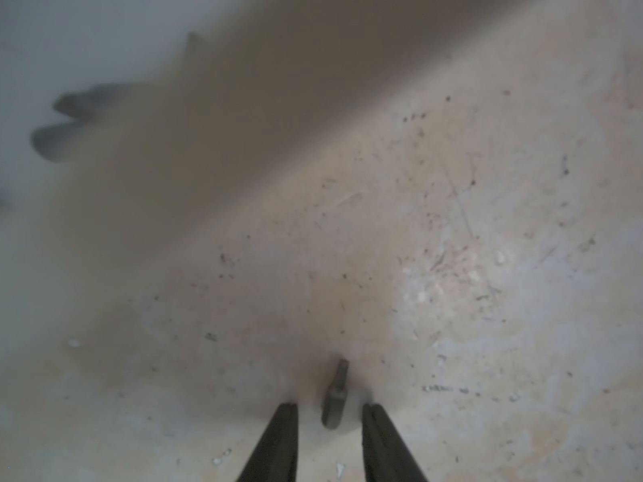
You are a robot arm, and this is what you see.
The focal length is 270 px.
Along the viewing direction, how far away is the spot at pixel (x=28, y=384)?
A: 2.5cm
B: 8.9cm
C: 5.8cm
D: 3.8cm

B: 8.9cm

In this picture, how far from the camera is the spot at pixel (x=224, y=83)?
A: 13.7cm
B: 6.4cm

B: 6.4cm

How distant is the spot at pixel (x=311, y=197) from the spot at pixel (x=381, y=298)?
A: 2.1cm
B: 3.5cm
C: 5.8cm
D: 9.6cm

B: 3.5cm

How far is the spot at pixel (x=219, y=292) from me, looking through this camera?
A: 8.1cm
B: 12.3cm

A: 8.1cm

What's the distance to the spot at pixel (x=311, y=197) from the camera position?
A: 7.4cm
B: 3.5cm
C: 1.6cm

A: 7.4cm

